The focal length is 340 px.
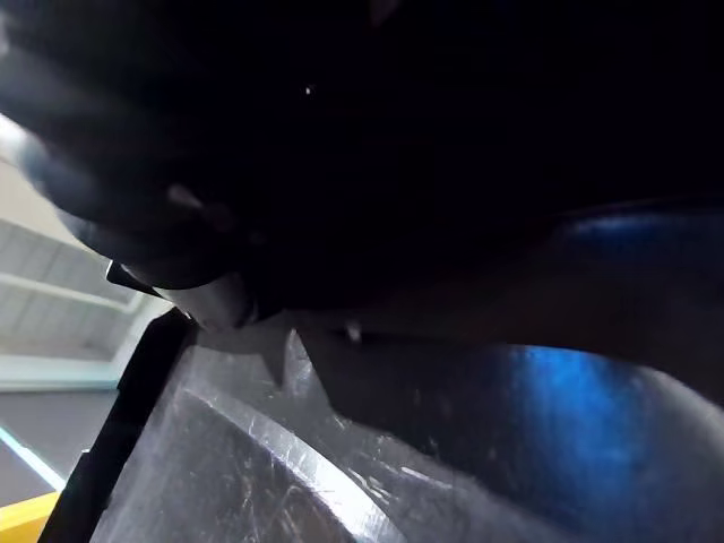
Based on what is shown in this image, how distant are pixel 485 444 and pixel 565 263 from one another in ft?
0.12

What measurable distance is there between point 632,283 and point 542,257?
14 mm

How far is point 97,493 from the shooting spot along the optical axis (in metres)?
0.15

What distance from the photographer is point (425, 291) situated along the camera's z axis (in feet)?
0.25

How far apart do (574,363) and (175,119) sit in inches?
3.15

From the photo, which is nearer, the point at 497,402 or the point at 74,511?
the point at 497,402

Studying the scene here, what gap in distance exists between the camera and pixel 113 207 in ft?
0.23

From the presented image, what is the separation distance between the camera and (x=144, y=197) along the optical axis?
70 mm

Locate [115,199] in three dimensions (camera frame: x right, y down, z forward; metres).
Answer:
(-0.047, -0.017, 0.068)

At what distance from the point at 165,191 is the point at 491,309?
7.0cm

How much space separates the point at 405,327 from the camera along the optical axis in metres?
0.08

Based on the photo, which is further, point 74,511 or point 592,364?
point 74,511

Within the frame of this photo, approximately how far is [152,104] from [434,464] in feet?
0.28

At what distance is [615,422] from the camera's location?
0.232 feet

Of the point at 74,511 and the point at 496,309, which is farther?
the point at 74,511

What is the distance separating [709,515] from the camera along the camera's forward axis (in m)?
0.08

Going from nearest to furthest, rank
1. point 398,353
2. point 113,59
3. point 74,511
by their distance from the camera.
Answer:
point 113,59 → point 398,353 → point 74,511

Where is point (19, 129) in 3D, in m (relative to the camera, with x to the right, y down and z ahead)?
(-0.059, -0.027, 0.060)

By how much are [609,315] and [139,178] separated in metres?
0.09

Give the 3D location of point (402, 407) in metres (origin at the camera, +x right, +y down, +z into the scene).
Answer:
(0.010, 0.026, 0.073)

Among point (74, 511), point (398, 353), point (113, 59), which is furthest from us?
point (74, 511)

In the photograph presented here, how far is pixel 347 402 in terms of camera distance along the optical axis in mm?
93

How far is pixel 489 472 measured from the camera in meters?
0.07
